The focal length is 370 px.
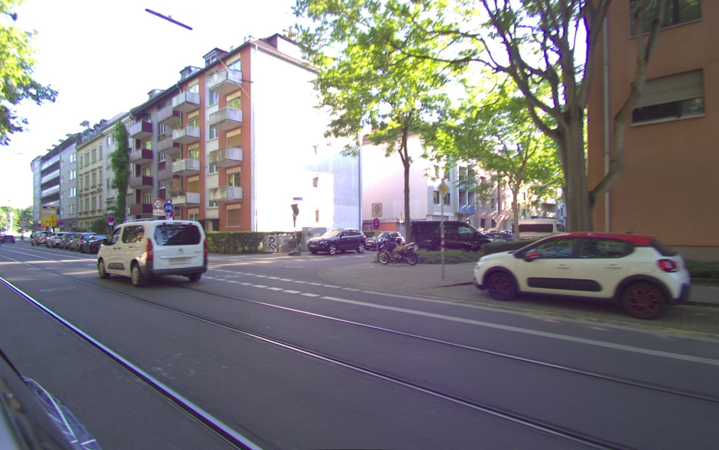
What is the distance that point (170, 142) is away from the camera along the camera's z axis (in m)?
34.2

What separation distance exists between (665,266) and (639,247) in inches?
19.4

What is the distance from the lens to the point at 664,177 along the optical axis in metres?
11.9

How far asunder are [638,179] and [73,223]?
239 ft

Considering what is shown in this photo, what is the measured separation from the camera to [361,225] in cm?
3583

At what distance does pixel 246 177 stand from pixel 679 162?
77.7 feet

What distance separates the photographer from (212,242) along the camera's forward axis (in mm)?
10429

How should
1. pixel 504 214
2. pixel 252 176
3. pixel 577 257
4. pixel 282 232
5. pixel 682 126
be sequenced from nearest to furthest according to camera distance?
pixel 577 257 < pixel 682 126 < pixel 252 176 < pixel 282 232 < pixel 504 214

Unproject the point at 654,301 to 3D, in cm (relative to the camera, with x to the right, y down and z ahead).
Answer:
(519, 131, 646)

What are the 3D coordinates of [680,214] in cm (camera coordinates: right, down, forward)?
(1006, -28, 1150)

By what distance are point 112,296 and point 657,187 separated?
53.0ft

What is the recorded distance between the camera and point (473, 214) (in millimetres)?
46661

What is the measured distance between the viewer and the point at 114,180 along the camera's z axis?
4709 cm

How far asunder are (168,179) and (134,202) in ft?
36.3

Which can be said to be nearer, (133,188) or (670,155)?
(670,155)

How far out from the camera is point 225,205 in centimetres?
2893

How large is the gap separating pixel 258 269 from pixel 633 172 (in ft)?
46.0

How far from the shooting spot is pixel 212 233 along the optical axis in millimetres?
10482

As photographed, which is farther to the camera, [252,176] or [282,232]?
[282,232]

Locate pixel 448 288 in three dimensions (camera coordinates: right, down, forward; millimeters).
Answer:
(2523, 1673, 9983)

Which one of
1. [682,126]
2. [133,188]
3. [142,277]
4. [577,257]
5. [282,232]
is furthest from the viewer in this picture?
[133,188]

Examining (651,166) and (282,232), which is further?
(282,232)

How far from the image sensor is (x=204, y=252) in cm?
1013
